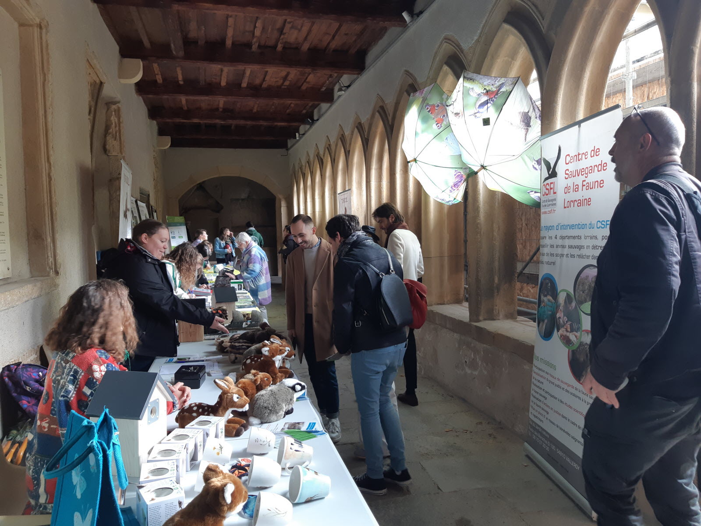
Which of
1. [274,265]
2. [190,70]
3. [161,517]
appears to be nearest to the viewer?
[161,517]

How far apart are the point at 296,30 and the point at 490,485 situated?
17.8 ft

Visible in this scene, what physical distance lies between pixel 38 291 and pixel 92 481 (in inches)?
87.2

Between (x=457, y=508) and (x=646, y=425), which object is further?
(x=457, y=508)

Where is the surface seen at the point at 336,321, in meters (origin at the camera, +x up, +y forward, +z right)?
(-0.29, 2.51, -0.07)

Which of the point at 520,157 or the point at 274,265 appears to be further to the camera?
the point at 274,265

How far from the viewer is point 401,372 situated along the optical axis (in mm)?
5102

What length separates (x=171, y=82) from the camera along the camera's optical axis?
813cm

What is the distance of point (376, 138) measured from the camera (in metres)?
6.47

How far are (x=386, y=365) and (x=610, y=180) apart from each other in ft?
4.47

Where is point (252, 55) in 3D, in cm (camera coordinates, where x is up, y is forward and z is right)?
(275, 657, -130)

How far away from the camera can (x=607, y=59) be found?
2.84 m

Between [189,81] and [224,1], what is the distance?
387cm

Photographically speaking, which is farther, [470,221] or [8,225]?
[470,221]

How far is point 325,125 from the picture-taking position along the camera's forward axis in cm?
945

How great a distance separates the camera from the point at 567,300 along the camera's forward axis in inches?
96.8

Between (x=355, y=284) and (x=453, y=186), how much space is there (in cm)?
141

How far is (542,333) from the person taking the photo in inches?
105

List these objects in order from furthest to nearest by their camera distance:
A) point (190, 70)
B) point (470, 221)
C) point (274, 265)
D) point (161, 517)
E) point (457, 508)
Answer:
point (274, 265) > point (190, 70) > point (470, 221) > point (457, 508) > point (161, 517)

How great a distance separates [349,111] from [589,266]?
6032 mm

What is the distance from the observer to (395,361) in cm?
261

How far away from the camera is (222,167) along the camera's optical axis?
1393cm

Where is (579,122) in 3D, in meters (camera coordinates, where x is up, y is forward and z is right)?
(0.66, 2.34, 1.08)
